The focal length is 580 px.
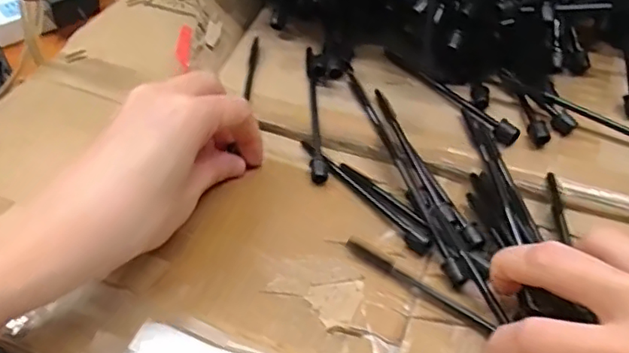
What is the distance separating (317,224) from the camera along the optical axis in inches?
11.91

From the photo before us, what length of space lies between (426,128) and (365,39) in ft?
0.280

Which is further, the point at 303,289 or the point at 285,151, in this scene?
the point at 285,151

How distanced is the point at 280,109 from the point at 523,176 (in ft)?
0.472

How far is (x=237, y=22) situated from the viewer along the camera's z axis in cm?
40.9

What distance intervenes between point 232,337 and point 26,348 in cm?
9.4

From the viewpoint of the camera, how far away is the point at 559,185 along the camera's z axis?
305mm

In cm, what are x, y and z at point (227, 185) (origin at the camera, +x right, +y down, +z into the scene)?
(-4.8, 0.5, 32.2)

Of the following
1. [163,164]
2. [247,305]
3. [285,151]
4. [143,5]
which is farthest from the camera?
[143,5]

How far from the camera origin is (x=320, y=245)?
292 mm

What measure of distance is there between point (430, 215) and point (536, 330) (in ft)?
0.294

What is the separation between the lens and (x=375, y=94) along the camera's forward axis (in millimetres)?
348

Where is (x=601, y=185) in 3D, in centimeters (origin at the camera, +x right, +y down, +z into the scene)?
(15.1, 0.5, 30.6)

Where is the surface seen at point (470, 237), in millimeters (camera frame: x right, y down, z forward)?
(75, 30, 281)

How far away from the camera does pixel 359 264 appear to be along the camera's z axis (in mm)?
283

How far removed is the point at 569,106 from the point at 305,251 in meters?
0.172

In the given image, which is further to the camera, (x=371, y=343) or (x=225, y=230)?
(x=225, y=230)

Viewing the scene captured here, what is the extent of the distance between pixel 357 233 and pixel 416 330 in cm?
5.8

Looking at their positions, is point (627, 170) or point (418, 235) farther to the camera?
point (627, 170)

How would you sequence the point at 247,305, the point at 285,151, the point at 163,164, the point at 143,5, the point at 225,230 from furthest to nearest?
the point at 143,5 → the point at 285,151 → the point at 225,230 → the point at 247,305 → the point at 163,164

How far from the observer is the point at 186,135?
0.253m

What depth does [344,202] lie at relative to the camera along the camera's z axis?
1.025ft

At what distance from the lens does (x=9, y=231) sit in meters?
0.227
